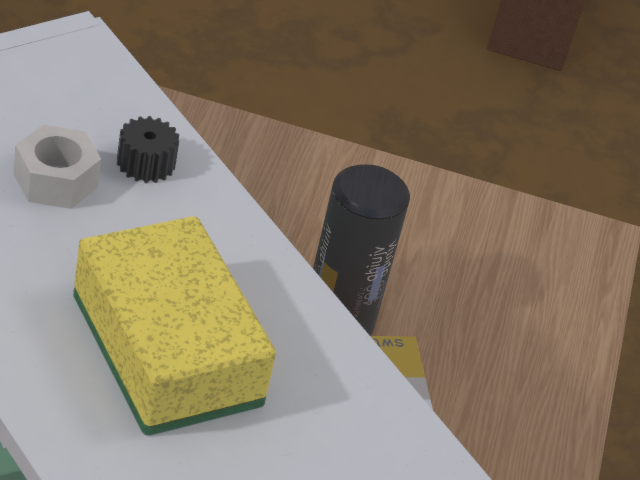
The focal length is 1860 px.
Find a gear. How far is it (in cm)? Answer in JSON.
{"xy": [147, 149], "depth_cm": 96.9}
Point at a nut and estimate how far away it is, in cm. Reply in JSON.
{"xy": [54, 179], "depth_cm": 94.3}
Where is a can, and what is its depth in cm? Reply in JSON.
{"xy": [361, 238], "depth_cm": 124.6}
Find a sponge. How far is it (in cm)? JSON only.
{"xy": [172, 324], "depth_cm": 85.6}
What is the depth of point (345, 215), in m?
1.239
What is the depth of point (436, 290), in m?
1.382
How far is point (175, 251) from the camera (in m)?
0.891
